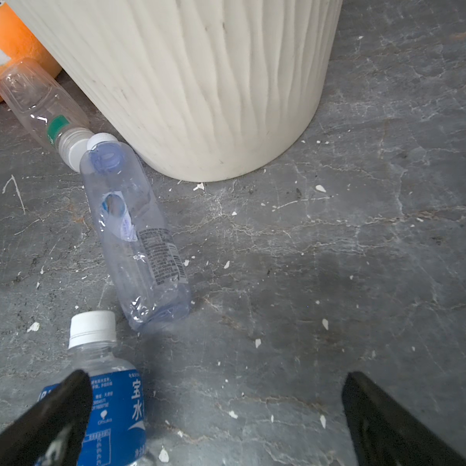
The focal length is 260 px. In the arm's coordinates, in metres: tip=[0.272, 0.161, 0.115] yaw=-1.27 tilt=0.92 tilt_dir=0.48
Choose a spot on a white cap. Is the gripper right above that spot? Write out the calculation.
White cap: at (93, 324)
Going straight down, the gripper lands at: (249, 371)
Offset right in the picture ≈ -0.102 m
Offset up in the picture ≈ 0.029 m
Picture right, in the arm's axes = (cos(yaw), sin(yaw)) = (cos(-1.27), sin(-1.27)) = (0.296, -0.955)
Picture up, in the arm's axes = (-sin(yaw), cos(yaw)) = (0.955, 0.296)
Move = offset right × picture right + offset up × picture up = -0.102 × (0.296, -0.955) + 0.029 × (0.955, 0.296) = (-0.002, 0.106) m
Target = tip + move = (0.272, 0.161) + (-0.002, 0.106) = (0.270, 0.267) m
Distance to move = √((-0.002)² + 0.106²) = 0.106 m
Lined up (within 0.02 m)? 0.106 ≥ 0.02, so no
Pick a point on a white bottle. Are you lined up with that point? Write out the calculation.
White bottle: at (114, 444)
Going straight down, the gripper lands at: (249, 371)
Offset right in the picture ≈ -0.073 m
Offset up in the picture ≈ -0.033 m
Picture right, in the arm's axes = (cos(yaw), sin(yaw)) = (cos(-1.27), sin(-1.27)) = (0.296, -0.955)
Picture up, in the arm's axes = (-sin(yaw), cos(yaw)) = (0.955, 0.296)
Move = offset right × picture right + offset up × picture up = -0.073 × (0.296, -0.955) + (-0.033) × (0.955, 0.296) = (-0.053, 0.060) m
Target = tip + move = (0.272, 0.161) + (-0.053, 0.060) = (0.219, 0.221) m
Distance to move = √((-0.053)² + 0.060²) = 0.080 m
Lined up (within 0.02 m)? 0.080 ≥ 0.02, so no
